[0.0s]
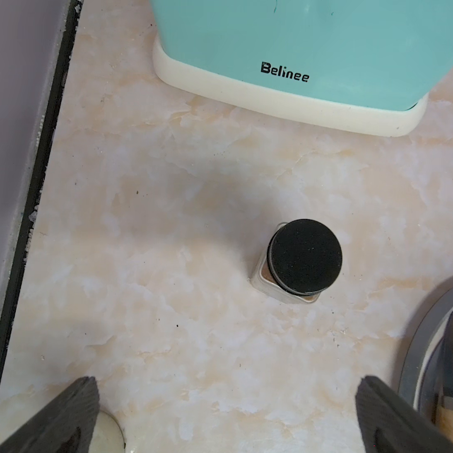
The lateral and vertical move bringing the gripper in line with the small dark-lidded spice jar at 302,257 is 4.6 cm right and 0.5 cm up.
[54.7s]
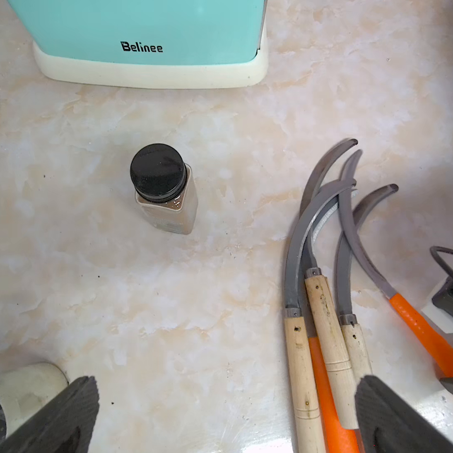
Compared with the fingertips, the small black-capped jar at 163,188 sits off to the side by 4.5 cm left.
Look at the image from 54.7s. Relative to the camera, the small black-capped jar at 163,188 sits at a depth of 21.0 cm.
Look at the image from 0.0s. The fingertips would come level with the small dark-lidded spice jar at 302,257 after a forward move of 7.7 cm.
